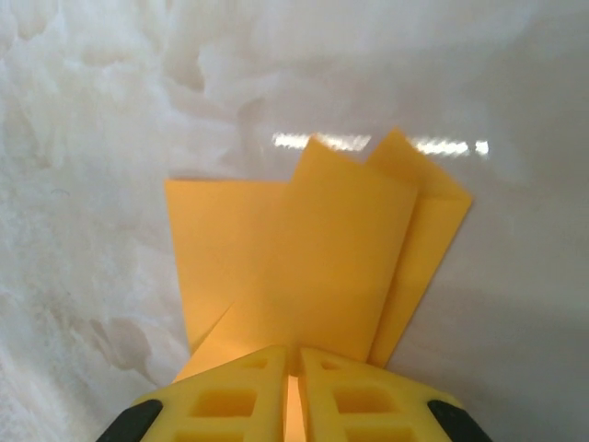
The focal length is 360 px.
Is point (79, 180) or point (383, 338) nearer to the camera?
point (383, 338)

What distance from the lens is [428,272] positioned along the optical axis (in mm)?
69

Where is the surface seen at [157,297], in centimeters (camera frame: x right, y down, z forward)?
(-4.6, 2.4, 12.0)

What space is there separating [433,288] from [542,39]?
0.145ft

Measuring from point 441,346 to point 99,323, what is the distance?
13.3 cm

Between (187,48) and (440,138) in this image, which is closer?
(440,138)

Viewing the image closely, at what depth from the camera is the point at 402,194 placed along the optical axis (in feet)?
0.220

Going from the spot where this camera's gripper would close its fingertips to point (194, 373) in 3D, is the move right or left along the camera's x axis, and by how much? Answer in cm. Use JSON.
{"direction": "left", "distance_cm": 3.3}

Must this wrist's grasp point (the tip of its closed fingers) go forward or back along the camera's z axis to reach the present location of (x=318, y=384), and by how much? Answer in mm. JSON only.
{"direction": "back", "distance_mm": 24}

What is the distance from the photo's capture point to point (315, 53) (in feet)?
0.230

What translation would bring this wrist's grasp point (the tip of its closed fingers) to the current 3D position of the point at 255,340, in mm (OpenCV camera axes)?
(-11, -4, 5)

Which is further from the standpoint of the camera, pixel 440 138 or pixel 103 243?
pixel 103 243

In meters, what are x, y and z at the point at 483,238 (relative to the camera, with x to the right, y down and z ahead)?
(0.033, 0.002, 0.063)

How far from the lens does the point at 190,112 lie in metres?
0.091

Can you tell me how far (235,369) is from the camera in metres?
0.075

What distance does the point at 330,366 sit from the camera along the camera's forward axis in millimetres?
78

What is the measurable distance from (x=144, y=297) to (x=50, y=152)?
0.065m

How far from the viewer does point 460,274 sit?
6.7 cm

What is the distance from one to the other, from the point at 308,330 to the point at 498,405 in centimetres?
4.1

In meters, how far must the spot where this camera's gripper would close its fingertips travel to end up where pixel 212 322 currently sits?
0.029

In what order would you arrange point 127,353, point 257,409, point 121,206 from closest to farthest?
point 257,409, point 121,206, point 127,353

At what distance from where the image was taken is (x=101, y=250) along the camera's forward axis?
0.130 m

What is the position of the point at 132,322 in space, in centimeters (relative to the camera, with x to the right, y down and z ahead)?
(-6.0, 3.6, 13.3)

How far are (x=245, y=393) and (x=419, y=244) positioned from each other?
1.73 inches

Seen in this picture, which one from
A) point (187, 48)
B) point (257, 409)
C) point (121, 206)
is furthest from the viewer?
point (121, 206)

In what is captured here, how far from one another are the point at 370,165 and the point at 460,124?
0.056ft

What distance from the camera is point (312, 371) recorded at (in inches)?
2.92
